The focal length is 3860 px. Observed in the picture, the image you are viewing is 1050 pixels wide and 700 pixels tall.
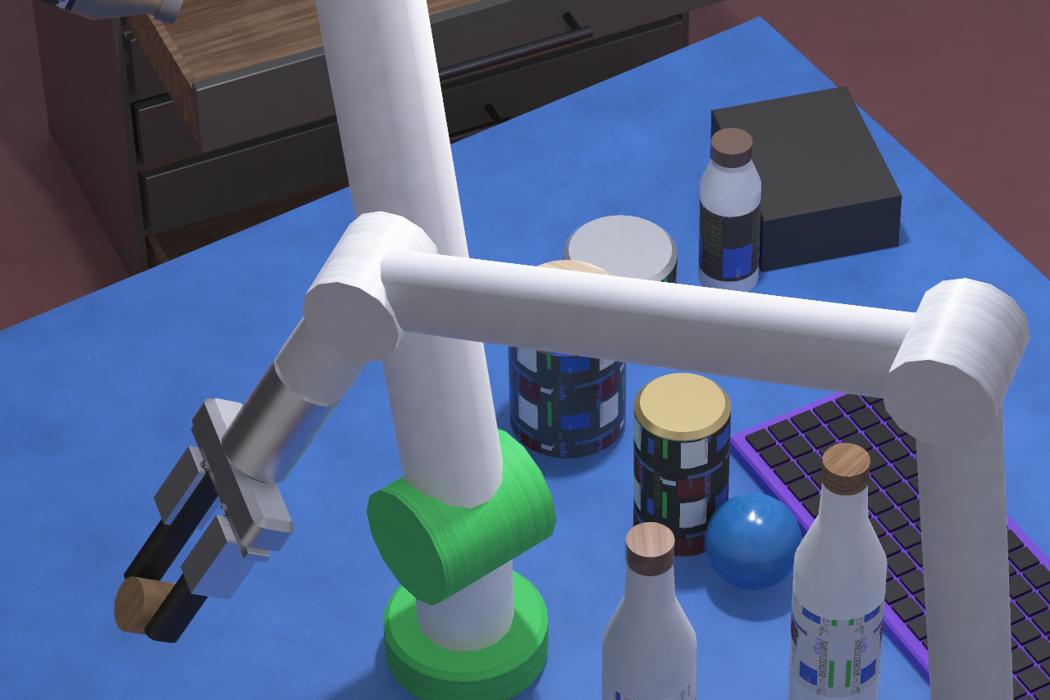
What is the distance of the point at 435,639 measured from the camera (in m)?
2.581

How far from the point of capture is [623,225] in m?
2.890

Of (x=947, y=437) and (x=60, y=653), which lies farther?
(x=60, y=653)

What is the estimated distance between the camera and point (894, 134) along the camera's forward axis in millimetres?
3974

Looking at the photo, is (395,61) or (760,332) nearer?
(760,332)

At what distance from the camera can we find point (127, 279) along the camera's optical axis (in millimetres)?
2907

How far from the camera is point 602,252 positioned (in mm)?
2869

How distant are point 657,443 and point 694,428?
2.8 centimetres

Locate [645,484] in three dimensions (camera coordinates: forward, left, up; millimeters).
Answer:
(2649, -83, -92)

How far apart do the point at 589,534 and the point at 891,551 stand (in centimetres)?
21.2

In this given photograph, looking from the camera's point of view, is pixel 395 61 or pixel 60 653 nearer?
pixel 395 61

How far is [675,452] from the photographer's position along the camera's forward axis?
8.573ft

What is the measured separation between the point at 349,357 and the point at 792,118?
869mm

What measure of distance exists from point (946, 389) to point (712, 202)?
0.952m

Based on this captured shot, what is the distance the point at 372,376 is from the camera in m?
2.826

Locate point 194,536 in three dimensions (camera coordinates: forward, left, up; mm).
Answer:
(2710, 232, -131)

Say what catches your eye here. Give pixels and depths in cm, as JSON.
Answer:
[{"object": "can", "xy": [681, 456], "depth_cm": 261.5}]

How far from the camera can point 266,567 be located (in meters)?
2.687
